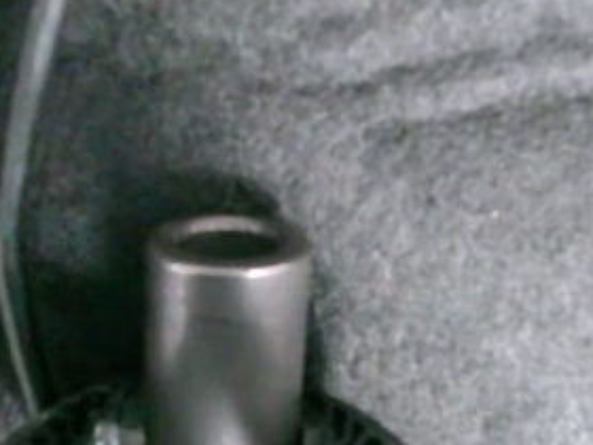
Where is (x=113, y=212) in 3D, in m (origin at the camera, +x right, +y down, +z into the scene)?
(-0.028, -0.001, 0.145)

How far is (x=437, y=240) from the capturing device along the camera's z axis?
150 millimetres

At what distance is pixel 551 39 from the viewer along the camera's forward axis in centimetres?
14.3

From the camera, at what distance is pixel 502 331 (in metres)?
0.155

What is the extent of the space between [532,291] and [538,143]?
0.077ft

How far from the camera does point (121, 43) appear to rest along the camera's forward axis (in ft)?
0.451

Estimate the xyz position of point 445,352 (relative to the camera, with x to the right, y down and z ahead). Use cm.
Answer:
(2.4, 2.1, 15.6)

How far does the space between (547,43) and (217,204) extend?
2.09 inches

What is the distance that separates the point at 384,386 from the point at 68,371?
5.1 cm

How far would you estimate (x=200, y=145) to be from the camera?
14.3 centimetres

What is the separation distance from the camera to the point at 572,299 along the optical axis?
6.07 inches

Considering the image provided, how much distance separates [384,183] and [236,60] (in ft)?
0.095

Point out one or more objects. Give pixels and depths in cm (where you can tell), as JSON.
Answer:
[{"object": "dark metal sleeve", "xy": [223, 365], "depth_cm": 11.9}, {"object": "cable", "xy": [45, 66]}]

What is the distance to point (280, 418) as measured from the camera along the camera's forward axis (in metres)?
0.124

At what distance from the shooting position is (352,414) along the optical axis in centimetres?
12.6
